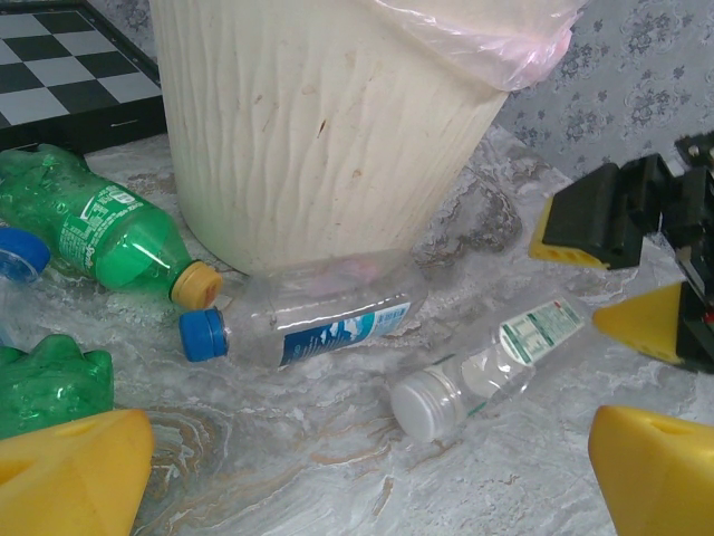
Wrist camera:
how far is the blue-capped bottle at <296, 313> off the gripper centerline, left or right? No need to be exact. Don't use digits. -> Left four centimetres
How much do I need to move up or down, in my own frame, to center the gripper on the checkerboard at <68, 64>? No need to be exact. Don't use digits. -> Up seven centimetres
In the approach direction, what's the distance between the fingertips and the checkerboard? No need to be exact. Don't use digits. -> Thirty-five centimetres
Would the gripper have to move left or right to meet the blue label at <308, 343>? -> Left
How far does the checkerboard sit to either side of the jaws? No need to be exact. Don't use digits. -> Left twenty-six centimetres
